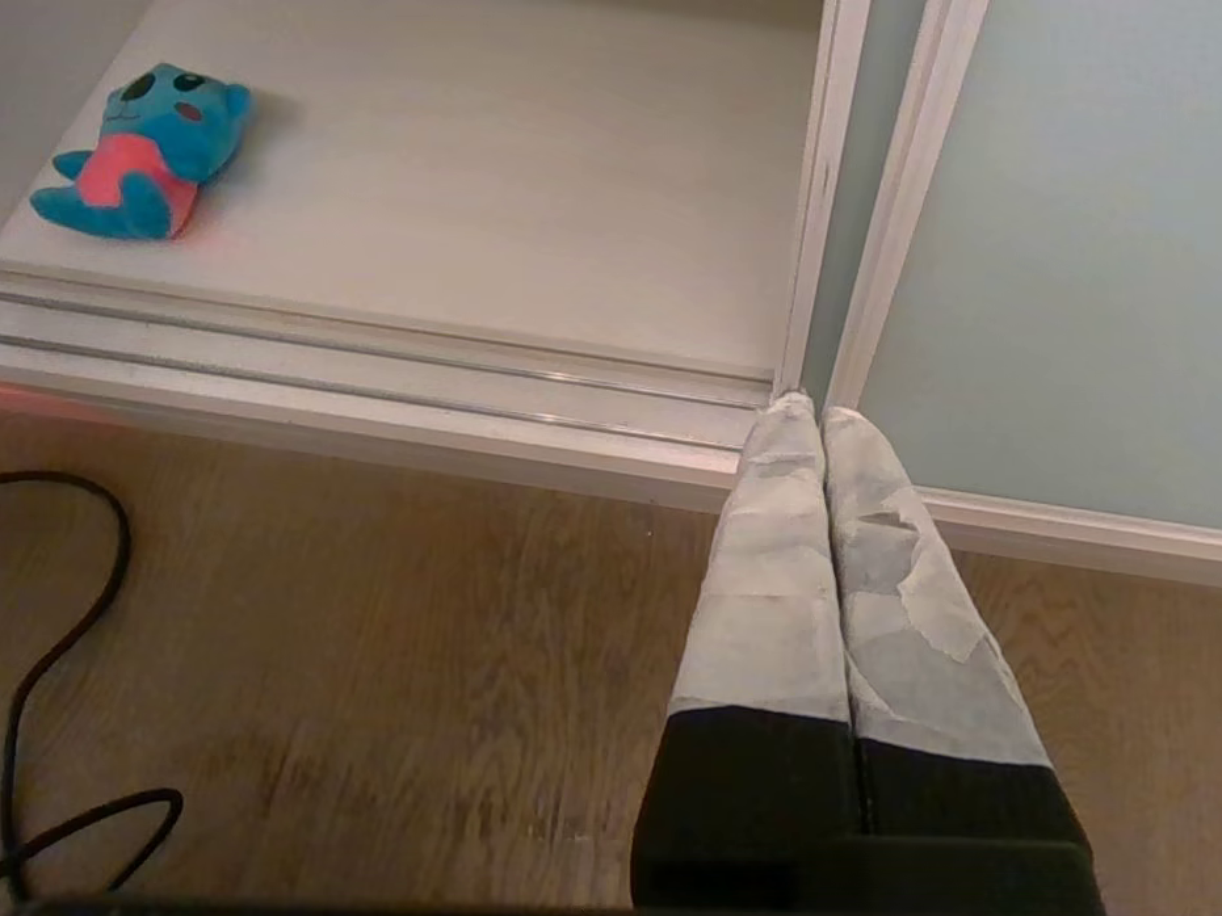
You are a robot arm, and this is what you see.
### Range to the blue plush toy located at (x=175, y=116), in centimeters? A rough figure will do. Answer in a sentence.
The camera is separated from the blue plush toy located at (x=175, y=116) by 69 cm.

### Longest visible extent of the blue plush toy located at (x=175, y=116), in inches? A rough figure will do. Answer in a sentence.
The real-world length of the blue plush toy located at (x=175, y=116) comes to approximately 6 in.

